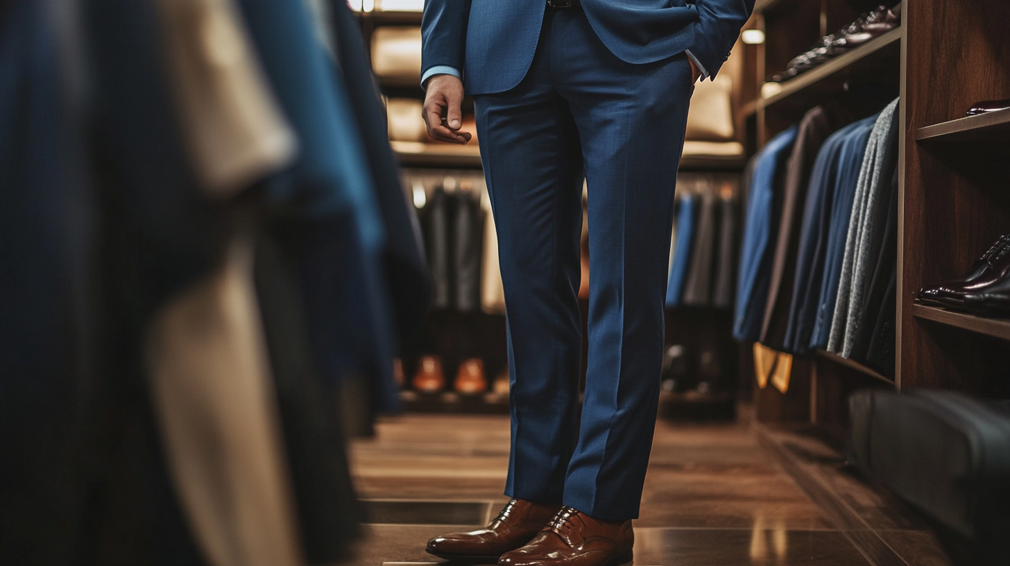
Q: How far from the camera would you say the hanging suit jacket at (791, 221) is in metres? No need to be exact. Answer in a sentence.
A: I'd say 3.1 m.
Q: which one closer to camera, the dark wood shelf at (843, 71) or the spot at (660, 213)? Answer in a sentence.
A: It's the spot at (660, 213).
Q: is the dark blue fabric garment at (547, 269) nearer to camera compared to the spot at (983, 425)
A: no
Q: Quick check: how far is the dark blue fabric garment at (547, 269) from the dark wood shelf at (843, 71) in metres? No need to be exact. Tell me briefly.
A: Around 1.1 m.
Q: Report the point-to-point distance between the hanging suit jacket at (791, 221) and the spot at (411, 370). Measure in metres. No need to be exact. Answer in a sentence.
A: It's about 1.7 m.
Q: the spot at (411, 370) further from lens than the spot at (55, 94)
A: yes
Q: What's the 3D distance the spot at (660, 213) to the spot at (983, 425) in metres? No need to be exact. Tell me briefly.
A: approx 0.8 m
